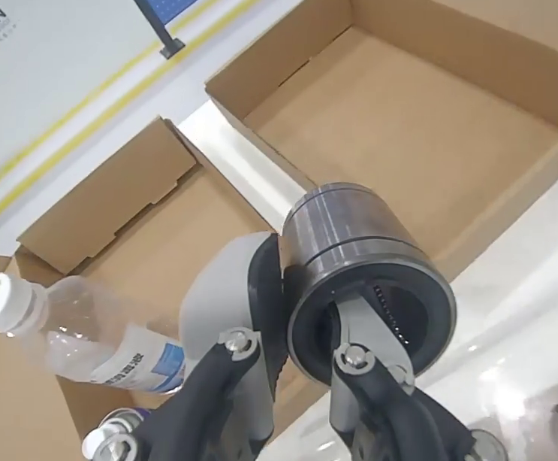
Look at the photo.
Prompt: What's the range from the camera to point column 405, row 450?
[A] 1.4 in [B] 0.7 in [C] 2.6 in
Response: [C] 2.6 in

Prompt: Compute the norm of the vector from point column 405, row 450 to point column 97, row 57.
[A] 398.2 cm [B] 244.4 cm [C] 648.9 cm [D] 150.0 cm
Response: [B] 244.4 cm

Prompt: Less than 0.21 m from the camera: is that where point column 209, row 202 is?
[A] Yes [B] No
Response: [B] No

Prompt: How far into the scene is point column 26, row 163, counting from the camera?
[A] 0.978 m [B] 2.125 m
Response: [B] 2.125 m

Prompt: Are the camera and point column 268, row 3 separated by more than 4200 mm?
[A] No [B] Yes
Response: [A] No

